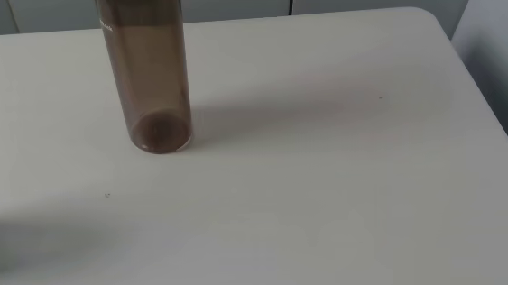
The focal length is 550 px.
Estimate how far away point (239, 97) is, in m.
0.57
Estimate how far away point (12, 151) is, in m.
0.52
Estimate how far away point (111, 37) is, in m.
0.42
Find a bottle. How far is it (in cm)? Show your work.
Pixel: (148, 22)
Endpoints: (110, 58), (184, 51)
Size in the image = √((184 - 110)² + (58 - 51)²) = 74 px
Actual size ≈ 6.0 cm
Distance = focal length · actual size / size in the image = 550 · 6.0 / 74 = 44.6 cm
